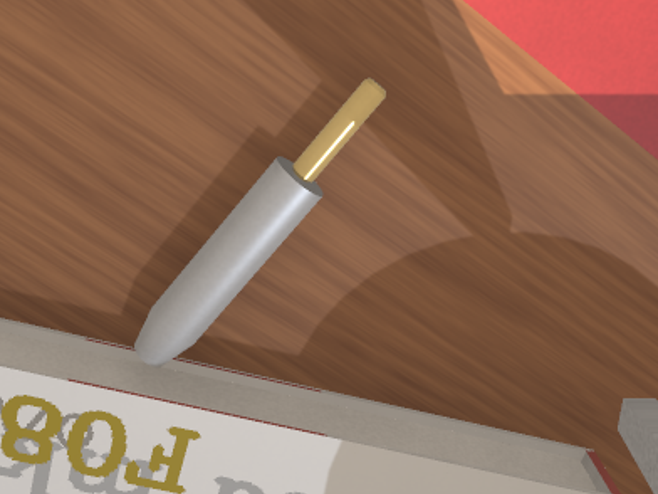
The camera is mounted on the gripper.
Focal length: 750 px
what is distance of the plug at [249, 237] to the camera
That's 113 mm.
Any idea how far the plug at [249, 237] is from the spot at [217, 217]?
About 11 mm, straight-line.
how far apart the spot at [272, 355] and the spot at [544, 106]
Straight line: 61 mm.
